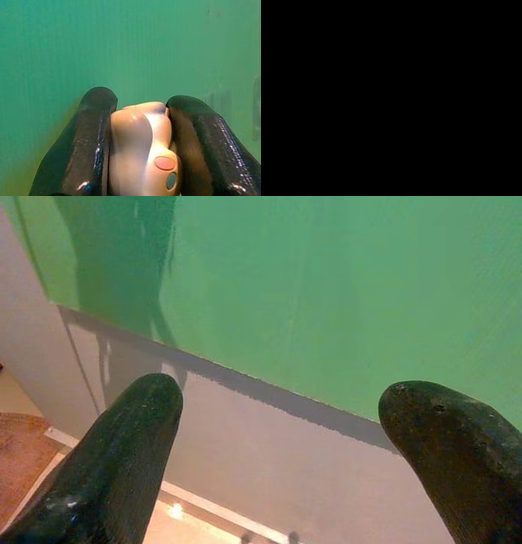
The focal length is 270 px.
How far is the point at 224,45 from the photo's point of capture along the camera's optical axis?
0.576 feet

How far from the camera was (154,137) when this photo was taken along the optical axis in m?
0.08

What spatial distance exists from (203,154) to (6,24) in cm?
7.1

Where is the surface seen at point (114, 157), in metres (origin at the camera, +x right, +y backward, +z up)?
(-0.005, -0.079, -0.017)

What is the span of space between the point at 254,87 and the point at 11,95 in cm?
18.7

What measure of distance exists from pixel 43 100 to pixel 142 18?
2.31 inches

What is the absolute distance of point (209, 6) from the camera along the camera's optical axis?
0.516 feet

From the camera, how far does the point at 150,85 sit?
5.23 inches

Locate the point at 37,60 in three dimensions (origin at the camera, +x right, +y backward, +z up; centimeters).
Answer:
(-3.3, -9.2, 1.3)

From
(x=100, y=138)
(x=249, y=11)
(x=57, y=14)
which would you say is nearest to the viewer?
(x=100, y=138)

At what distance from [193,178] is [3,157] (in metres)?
0.06

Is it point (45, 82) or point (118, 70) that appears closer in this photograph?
point (45, 82)

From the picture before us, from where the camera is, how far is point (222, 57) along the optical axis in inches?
6.93

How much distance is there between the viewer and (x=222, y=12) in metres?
0.17

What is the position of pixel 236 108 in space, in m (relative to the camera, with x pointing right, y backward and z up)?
(0.078, -0.200, -0.008)

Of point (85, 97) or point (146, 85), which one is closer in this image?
point (85, 97)

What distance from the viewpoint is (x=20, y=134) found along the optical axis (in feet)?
0.30

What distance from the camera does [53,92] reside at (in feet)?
0.32

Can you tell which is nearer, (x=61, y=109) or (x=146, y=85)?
(x=61, y=109)

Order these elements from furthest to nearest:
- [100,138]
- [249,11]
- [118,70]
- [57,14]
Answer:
1. [249,11]
2. [118,70]
3. [57,14]
4. [100,138]

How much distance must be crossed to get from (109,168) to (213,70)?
0.382 ft

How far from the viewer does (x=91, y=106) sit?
8.7 cm
